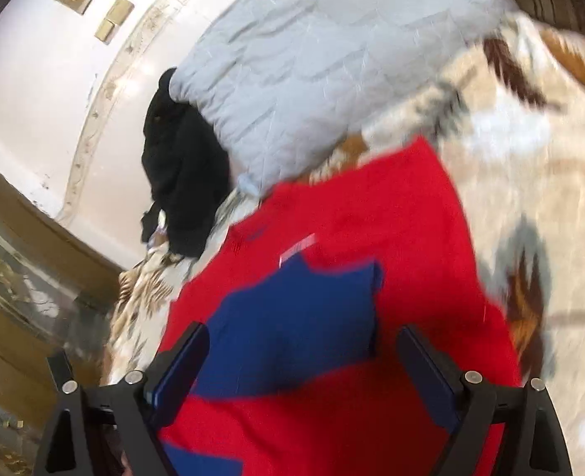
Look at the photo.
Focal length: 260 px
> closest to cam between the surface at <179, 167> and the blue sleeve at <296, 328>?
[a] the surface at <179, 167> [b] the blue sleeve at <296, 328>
b
